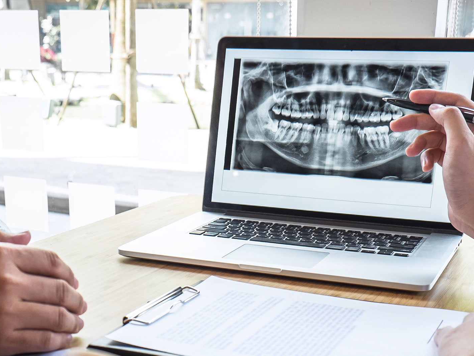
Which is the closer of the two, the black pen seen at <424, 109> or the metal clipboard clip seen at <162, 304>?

The metal clipboard clip is nearer.

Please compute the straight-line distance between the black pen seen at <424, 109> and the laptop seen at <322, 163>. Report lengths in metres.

Straight line: 0.193 m.

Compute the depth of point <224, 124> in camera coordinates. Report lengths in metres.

Somewhere near 1.152 m.

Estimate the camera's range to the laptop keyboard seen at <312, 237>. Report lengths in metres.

Looks like 1.011 m.

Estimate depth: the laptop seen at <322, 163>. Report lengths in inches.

43.5 in from the camera.

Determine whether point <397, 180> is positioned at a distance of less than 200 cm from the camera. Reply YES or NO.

YES

